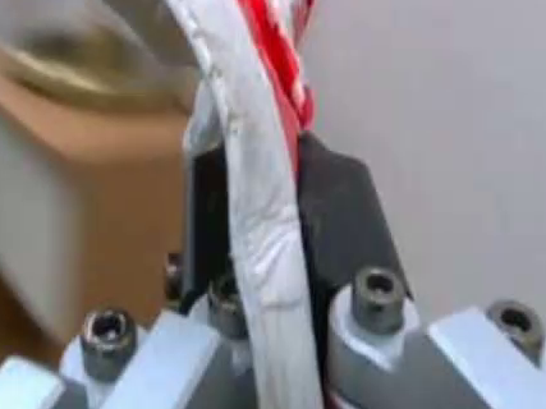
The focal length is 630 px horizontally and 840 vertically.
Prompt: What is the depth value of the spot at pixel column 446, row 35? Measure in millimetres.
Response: Approx. 758 mm

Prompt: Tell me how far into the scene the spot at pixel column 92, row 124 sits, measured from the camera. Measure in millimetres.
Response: Approx. 674 mm

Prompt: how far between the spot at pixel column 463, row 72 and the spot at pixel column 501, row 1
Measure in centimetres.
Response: Approx. 7.3 cm

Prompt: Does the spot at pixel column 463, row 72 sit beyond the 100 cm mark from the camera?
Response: Nope

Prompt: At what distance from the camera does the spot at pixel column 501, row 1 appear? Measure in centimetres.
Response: Approx. 71.1 cm

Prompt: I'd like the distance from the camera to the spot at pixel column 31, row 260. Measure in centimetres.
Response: Approx. 68.8 cm

